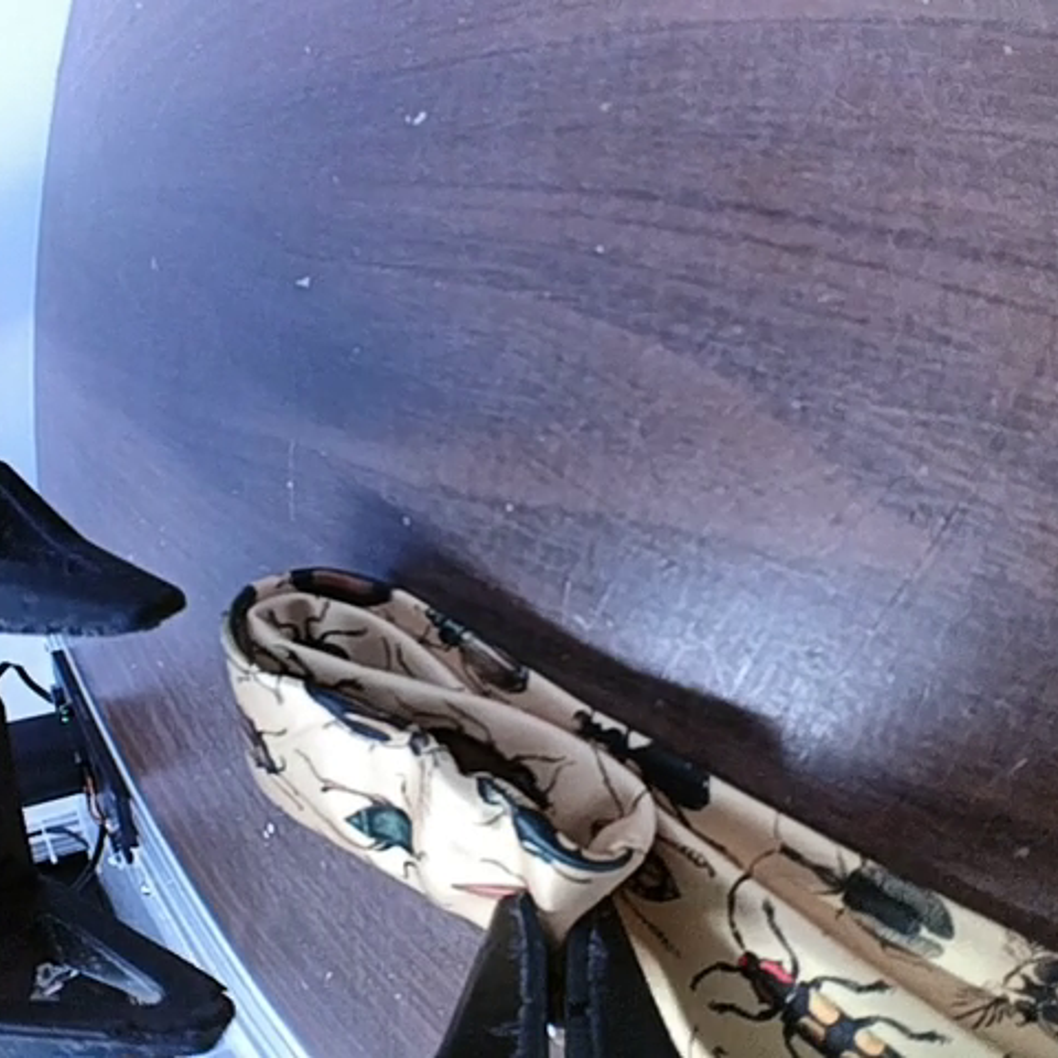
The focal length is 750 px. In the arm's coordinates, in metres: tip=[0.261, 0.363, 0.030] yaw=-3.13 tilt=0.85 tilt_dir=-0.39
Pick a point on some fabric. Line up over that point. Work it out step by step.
Fabric: pixel (406, 739)
Going straight down, the gripper lands at: (634, 880)
Error right in the picture ≈ -0.020 m
Error up in the picture ≈ 0.025 m
Picture right, in the arm's axes = (cos(yaw), sin(yaw)) = (cos(-3.13), sin(-3.13)) = (-1.000, -0.012)
Picture up, in the arm's axes = (-sin(yaw), cos(yaw)) = (0.012, -1.000)
Move = error right × picture right + error up × picture up = -0.020 × (-1.000, -0.012) + 0.025 × (0.012, -1.000) = (0.020, -0.025) m
New position = tip + move = (0.261, 0.363) + (0.020, -0.025) = (0.281, 0.338) m
Length of the move = √(0.020² + (-0.025)²) = 0.032 m
Lined up before the move (within 0.02 m)? 0.032 ≥ 0.02, so no
